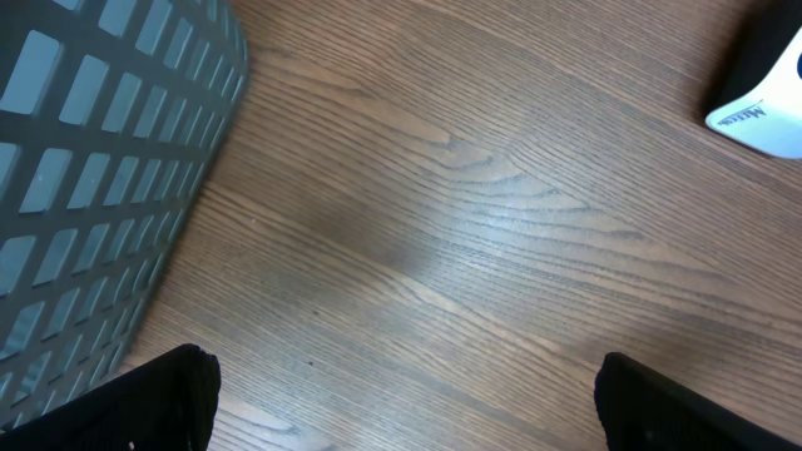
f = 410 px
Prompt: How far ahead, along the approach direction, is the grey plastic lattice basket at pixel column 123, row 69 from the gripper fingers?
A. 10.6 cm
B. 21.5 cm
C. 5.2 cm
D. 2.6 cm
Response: A

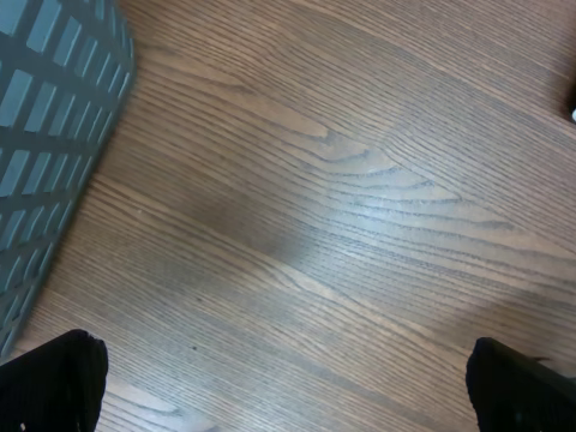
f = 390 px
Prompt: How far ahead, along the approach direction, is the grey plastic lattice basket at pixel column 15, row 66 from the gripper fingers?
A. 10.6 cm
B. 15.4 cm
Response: A

